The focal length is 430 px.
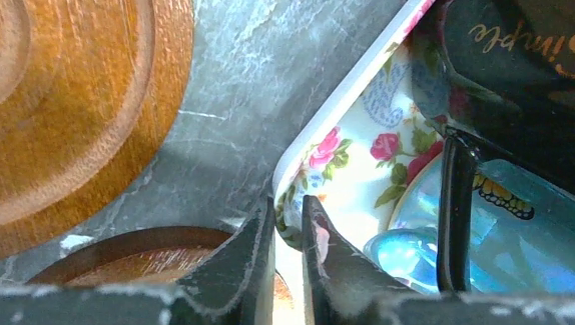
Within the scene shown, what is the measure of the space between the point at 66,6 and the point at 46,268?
0.07 meters

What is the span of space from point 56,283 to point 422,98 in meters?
0.13

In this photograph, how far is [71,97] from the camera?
98mm

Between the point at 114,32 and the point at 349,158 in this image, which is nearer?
the point at 114,32

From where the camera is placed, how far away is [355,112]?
152 millimetres

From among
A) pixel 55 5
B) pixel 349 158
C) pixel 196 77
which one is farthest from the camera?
pixel 349 158

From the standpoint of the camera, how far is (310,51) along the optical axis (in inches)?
5.24

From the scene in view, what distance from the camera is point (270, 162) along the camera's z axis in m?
0.14

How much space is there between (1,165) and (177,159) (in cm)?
4.4

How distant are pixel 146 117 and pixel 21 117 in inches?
1.04

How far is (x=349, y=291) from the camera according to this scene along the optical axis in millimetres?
72

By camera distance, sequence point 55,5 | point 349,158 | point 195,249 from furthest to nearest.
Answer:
1. point 349,158
2. point 195,249
3. point 55,5

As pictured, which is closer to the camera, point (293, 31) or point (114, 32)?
point (114, 32)

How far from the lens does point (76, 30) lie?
9.2 centimetres

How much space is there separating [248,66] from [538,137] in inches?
3.19

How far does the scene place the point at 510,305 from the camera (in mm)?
34

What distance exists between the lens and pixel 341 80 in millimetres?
144

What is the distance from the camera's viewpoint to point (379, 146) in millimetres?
164

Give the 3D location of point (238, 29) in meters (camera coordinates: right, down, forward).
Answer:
(-0.013, -0.037, 0.119)

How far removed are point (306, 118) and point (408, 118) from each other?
44 millimetres

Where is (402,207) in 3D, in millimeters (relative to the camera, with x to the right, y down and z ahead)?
(47, 18, 178)

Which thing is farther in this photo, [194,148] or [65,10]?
[194,148]

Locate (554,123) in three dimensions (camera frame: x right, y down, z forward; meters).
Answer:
(0.067, -0.010, 0.107)
